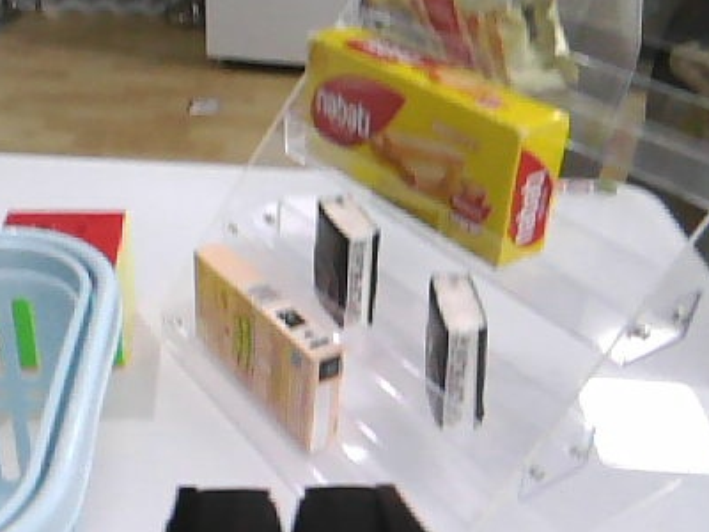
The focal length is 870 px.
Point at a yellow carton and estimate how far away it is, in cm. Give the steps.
Pixel: (451, 146)
Opposite edges: (400, 206), (459, 67)
Span in pixels = √((459 − 400)² + (206 − 67)²) = 151 px
True span ≈ 8.9 cm
Distance = focal length × true span ÷ span in pixels = 870 × 8.9 ÷ 151 = 51.3 cm
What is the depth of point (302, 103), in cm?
60.8
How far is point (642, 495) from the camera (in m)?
0.56
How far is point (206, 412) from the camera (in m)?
0.61
